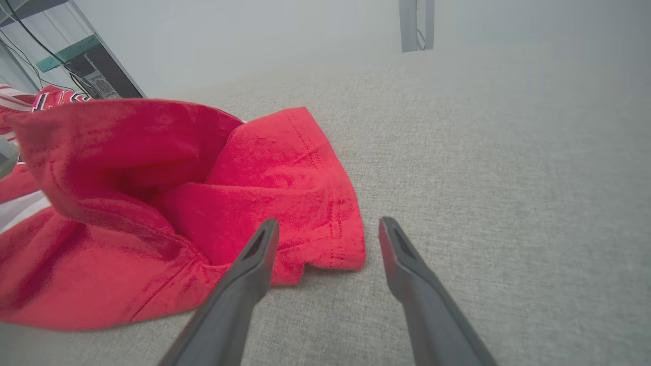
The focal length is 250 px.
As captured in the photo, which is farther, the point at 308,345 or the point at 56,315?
the point at 56,315

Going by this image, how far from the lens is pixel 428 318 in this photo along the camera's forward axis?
64mm

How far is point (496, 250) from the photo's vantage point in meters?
0.11

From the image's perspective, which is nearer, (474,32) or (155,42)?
(474,32)

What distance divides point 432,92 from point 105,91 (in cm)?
172.5

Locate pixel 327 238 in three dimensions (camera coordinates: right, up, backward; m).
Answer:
(0.001, -0.029, -0.128)

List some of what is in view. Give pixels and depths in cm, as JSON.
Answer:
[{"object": "shorts", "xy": [203, 204], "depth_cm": 15.4}]

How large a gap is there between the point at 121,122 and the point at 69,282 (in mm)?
119

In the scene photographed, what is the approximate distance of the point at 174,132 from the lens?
0.15 m

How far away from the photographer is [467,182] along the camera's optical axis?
143 mm

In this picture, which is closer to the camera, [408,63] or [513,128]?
[513,128]

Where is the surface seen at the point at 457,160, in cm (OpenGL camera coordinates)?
(8.1, 1.3, -15.6)

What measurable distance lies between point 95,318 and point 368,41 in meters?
0.64

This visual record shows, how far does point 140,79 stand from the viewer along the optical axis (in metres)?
0.87

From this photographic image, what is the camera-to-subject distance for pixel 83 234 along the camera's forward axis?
16.9 cm

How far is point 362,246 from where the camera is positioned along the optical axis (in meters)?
0.13

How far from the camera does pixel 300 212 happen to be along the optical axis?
141mm

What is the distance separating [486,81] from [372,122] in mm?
109
